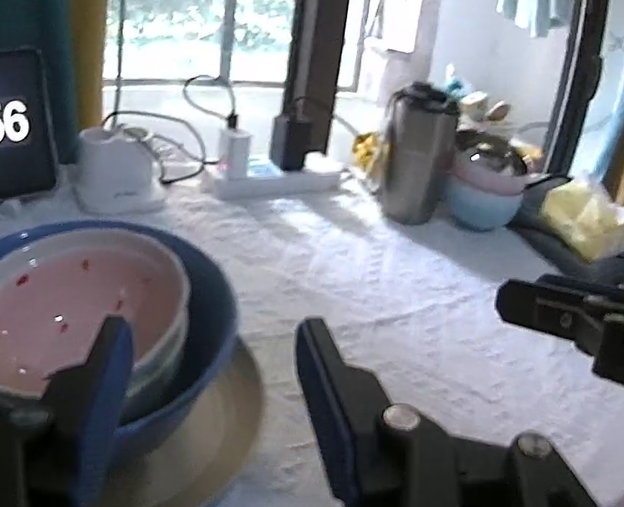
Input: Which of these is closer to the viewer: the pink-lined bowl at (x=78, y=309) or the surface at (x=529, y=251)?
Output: the pink-lined bowl at (x=78, y=309)
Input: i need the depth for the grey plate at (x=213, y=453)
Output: 23.8 centimetres
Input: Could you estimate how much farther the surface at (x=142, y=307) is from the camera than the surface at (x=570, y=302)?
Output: 8.3 centimetres
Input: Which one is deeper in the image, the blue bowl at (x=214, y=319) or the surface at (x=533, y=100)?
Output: the surface at (x=533, y=100)
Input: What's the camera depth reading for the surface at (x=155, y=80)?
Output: 195.5 centimetres
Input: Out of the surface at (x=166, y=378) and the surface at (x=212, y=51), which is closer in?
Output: the surface at (x=166, y=378)
